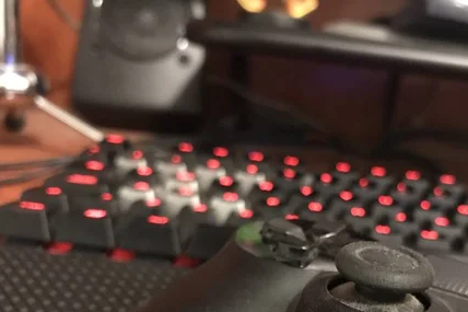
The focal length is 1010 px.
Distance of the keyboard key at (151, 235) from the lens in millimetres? 264 mm
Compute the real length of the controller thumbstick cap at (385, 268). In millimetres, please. 20 mm
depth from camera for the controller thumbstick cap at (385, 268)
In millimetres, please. 199 mm
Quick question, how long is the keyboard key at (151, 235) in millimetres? 18 mm
